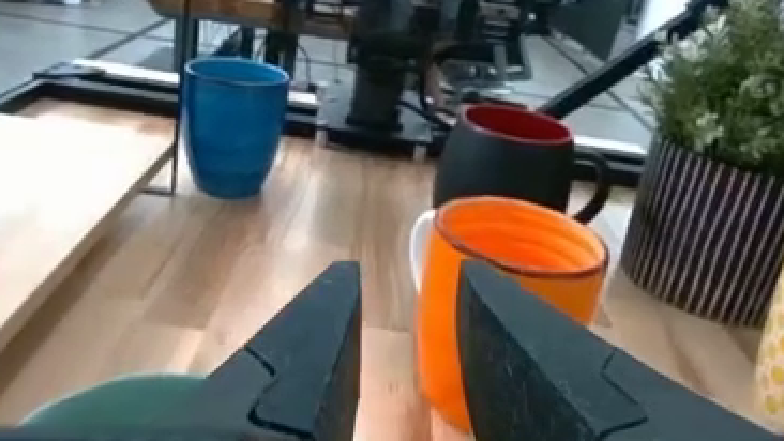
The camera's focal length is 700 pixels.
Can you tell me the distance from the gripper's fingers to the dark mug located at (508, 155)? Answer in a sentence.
The separation between the fingertips and the dark mug located at (508, 155) measures 389 millimeters.

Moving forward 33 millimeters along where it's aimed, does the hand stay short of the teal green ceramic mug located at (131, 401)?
yes

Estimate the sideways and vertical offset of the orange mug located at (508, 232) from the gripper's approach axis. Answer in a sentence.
The sideways and vertical offset from the gripper's axis to the orange mug located at (508, 232) is 74 millimeters to the right and 106 millimeters down.

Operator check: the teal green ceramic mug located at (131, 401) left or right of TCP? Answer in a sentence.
Horizontally, the teal green ceramic mug located at (131, 401) is offset from the gripper to the left.

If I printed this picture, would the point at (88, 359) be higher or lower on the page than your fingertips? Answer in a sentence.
In the picture, the point at (88, 359) appears lower than the fingertips.

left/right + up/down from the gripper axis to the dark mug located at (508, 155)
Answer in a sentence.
To center the dark mug located at (508, 155) on the tool axis, the gripper moves 97 millimeters to the right and 98 millimeters down.

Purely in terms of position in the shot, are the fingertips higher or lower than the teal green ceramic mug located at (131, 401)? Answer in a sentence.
The fingertips are higher in the shot.

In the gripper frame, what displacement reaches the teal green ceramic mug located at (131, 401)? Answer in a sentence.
The fingertips will meet the teal green ceramic mug located at (131, 401) after a gripper-frame move of 79 millimeters to the left, 84 millimeters down and 80 millimeters forward.

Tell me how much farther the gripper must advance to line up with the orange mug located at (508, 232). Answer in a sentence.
In the gripper's forward direction, the gap from the tips to the orange mug located at (508, 232) measures 253 millimeters.

